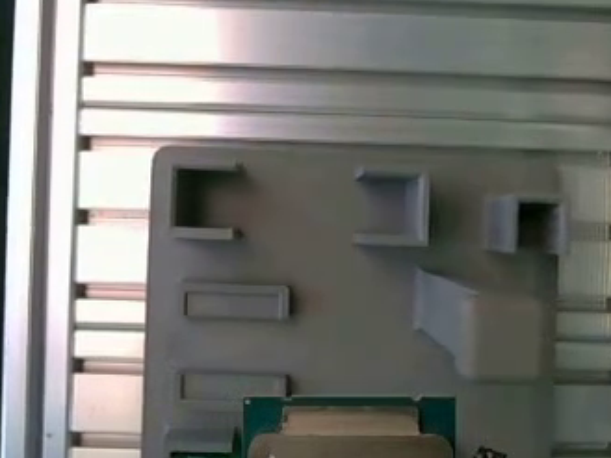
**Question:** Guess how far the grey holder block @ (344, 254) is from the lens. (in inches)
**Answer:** About 15.4 inches from the camera.

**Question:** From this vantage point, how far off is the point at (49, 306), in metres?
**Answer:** About 0.393 metres from the camera.

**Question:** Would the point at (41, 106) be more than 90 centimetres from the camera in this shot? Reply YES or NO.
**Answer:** NO.

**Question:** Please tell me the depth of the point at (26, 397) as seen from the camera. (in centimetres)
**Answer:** 39.3 centimetres.

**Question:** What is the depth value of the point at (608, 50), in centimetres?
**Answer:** Close to 39.7 centimetres.

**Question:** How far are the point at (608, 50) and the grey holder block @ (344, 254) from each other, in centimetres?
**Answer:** Just about 18.2 centimetres.

